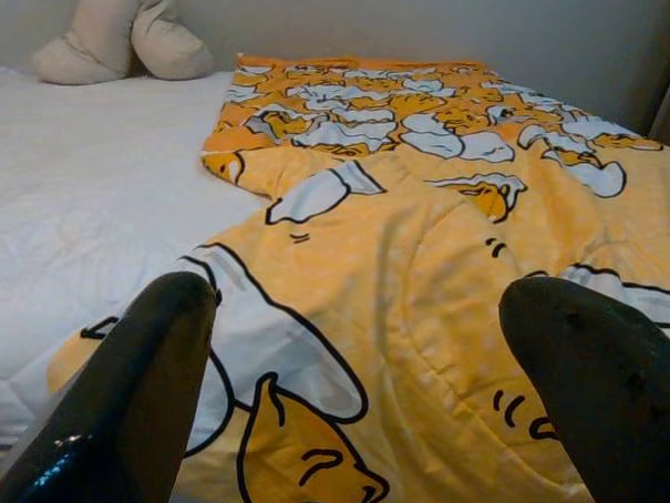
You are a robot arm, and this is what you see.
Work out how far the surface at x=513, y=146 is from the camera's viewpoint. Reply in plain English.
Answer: The camera is 75.7 centimetres from the surface at x=513, y=146.
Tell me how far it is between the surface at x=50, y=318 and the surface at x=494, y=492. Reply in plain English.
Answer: Straight line: 43.4 centimetres.
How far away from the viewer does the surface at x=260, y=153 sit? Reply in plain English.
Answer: 68.8 centimetres, roughly.
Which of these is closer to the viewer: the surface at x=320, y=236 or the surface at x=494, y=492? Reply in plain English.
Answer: The surface at x=494, y=492 sits closer.
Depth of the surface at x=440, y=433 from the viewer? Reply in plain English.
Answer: Maybe 38.8 centimetres.
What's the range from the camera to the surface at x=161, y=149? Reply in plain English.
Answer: 79.3 centimetres or so.
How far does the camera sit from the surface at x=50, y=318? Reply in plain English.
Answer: 42.0 centimetres from the camera.
